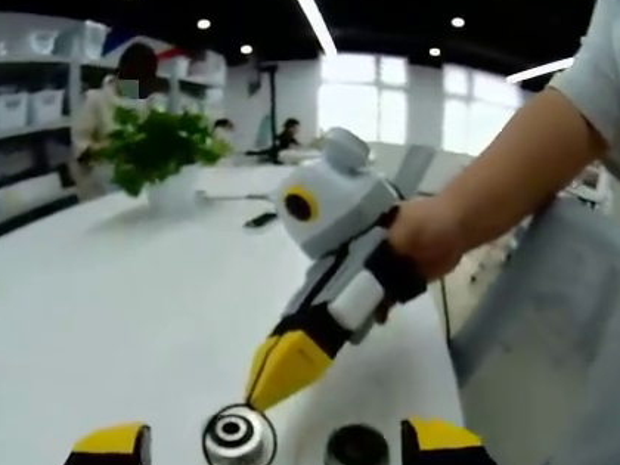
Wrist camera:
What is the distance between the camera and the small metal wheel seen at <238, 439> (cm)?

That's 16.2 cm.

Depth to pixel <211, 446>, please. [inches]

Roughly 6.0 in.

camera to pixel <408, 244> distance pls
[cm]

Maybe 22.0 cm.

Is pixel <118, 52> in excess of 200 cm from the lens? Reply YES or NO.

YES.

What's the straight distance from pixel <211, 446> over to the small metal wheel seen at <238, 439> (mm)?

~18 mm

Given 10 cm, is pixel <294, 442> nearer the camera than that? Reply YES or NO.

NO.

